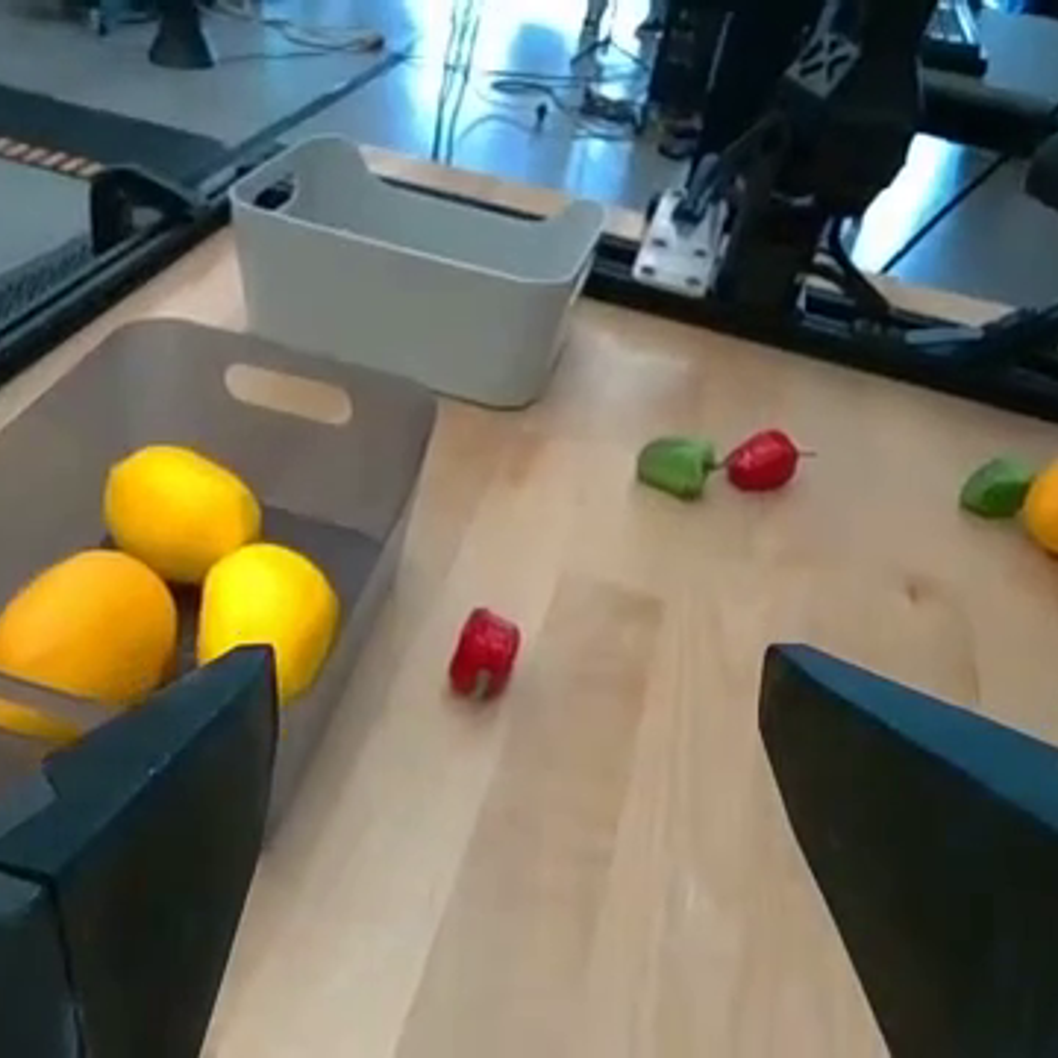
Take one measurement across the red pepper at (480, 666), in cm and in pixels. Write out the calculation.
Real size ≈ 3.2 cm
Edges: (470, 694), (498, 617)
Size in pixels = √((498 − 470)² + (694 − 617)²) = 82 px
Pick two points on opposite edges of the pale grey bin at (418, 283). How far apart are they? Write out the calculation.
Real size ≈ 18.2 cm
Edges: (233, 225), (566, 310)
Size in pixels = √((566 − 233)² + (310 − 225)²) = 344 px
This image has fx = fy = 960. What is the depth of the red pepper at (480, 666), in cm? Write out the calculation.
Distance = focal length × real size ÷ size in pixels = 960 × 3.2 ÷ 82 = 37.5 cm
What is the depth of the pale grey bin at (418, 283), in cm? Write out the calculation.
Distance = focal length × real size ÷ size in pixels = 960 × 18.2 ÷ 344 = 50.8 cm
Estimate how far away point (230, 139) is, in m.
3.140
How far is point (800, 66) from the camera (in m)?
0.538
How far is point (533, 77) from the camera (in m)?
3.777
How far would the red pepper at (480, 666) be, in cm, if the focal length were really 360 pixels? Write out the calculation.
Distance = focal length × real size ÷ size in pixels = 360 × 3.2 ÷ 82 = 14.0 cm
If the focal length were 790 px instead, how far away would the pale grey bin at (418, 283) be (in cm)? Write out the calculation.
Distance = focal length × real size ÷ size in pixels = 790 × 18.2 ÷ 344 = 41.8 cm
